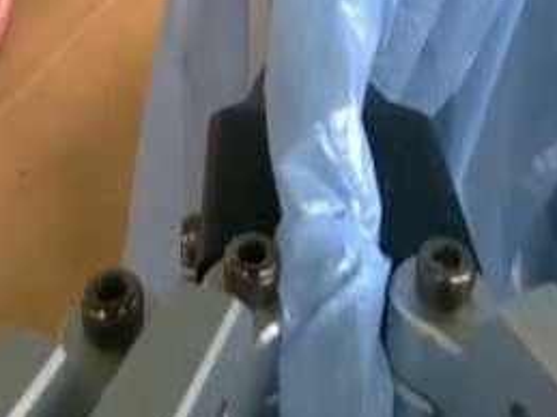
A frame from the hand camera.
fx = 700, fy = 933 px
1. Report the point-to-point distance between the surface at [508, 411] and the surface at [338, 375]. A rough figure will do.
21 millimeters.
2. How far into the scene is the surface at [327, 52], counting from the camera? A rough figure will do.
91 millimeters.
3. From the camera, how far is the surface at [351, 63]? A rough figure will do.
92 millimeters.
4. Report the depth value at the surface at [508, 411]. A rough figure will do.
83 millimeters.
